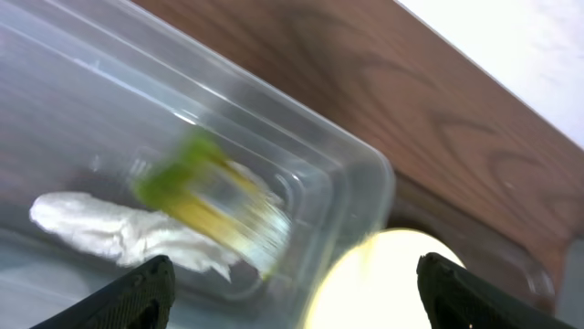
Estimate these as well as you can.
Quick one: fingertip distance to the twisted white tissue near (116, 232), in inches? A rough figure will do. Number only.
5
